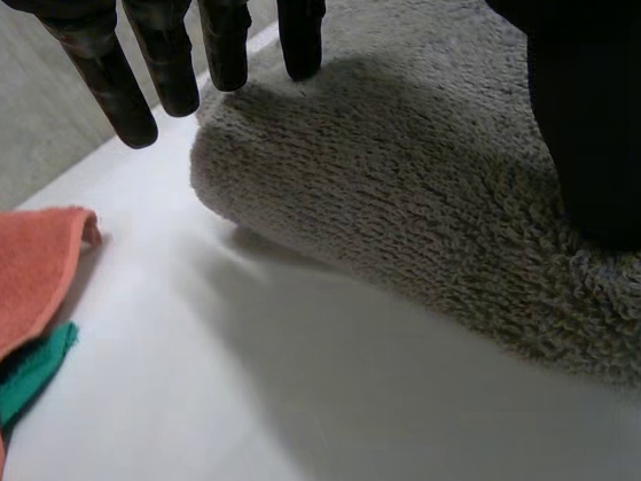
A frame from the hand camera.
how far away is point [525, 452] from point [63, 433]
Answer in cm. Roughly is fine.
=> 16 cm.
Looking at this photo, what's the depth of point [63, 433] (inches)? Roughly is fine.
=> 7 in.
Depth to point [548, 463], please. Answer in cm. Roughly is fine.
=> 11 cm.
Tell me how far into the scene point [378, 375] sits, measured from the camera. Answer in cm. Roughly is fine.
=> 14 cm.
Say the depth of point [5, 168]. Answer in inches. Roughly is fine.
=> 21 in.
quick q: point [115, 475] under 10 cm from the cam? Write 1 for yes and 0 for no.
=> 0
